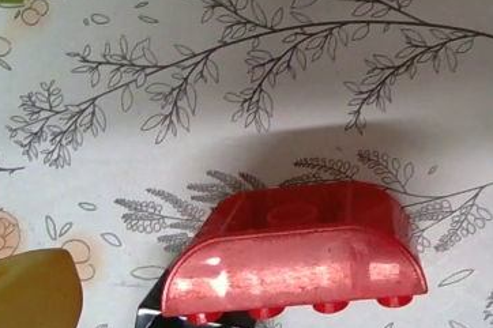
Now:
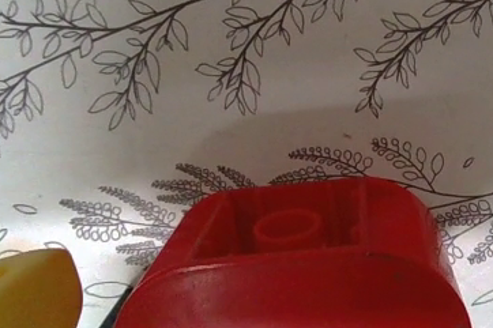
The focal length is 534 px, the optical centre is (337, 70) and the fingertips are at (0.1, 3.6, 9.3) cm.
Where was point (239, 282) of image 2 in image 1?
[256, 249]
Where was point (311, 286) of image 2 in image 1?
[309, 252]
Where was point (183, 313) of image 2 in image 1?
[215, 273]
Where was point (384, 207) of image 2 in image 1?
[365, 201]
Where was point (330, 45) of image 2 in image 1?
[326, 79]
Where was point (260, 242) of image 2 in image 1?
[272, 224]
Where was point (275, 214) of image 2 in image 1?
[283, 206]
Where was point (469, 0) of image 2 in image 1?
[430, 45]
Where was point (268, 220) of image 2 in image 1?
[277, 210]
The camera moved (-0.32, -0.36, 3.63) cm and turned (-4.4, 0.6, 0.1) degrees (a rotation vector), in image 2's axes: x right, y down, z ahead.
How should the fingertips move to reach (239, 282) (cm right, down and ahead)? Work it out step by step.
In image 1: (256, 249)
Lens distortion: small
Without the rotation = (256, 249) rotated by (4.4, -0.6, -0.1) degrees = (252, 205)
Disparity in y = 205 − 282 = -77 px
Pixels from centre = 205 − 70 = 135 px
Depth = (focal length × move down − pixels from centre × move ahead) ÷ disparity = (534 × (-0.36) − 135 × 3.63) ÷ (-77) = (-192.24 − 490.05) ÷ (-77) = -682.29 ÷ (-77) = 8.9 cm
Right of the camera = (x − centre x) × depth ÷ focal length = (239 − 337) × 8.9 ÷ 534 = -1.6 cm
Down from the camera = (y − centre y) × depth ÷ focal length = (282 − 70) × 8.9 ÷ 534 = 3.5 cm
From the fingertips = (right, down, depth) − fingertips = (-1.6, 3.5, 8.9) − (0.1, 3.6, 9.3) = (-1.7, -0.1, -0.4) cm
Would closing now pinch that exact spot? yes
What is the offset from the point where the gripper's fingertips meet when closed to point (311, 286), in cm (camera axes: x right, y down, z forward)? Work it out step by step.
In image 1: (309, 252)
Lens distortion: small
Without the rotation = (309, 252) rotated by (4.4, -0.6, -0.1) degrees = (304, 207)
Disparity in y = 207 − 286 = -79 px
Pixels from centre = 207 − 70 = 137 px
Depth = (focal length × move down − pixels from centre × move ahead) ÷ disparity = (534 × (-0.36) − 137 × 3.63) ÷ (-79) = (-192.24 − 497.31) ÷ (-79) = -689.55 ÷ (-79) = 8.7 cm
Right of the camera = (x − centre x) × depth ÷ focal length = (311 − 337) × 8.7 ÷ 534 = -0.4 cm
Down from the camera = (y − centre y) × depth ÷ focal length = (286 − 70) × 8.7 ÷ 534 = 3.5 cm
From the fingertips = (right, down, depth) − fingertips = (-0.4, 3.5, 8.7) − (0.1, 3.6, 9.3) = (-0.5, -0.1, -0.6) cm
Would closing now pinch that exact spot? yes
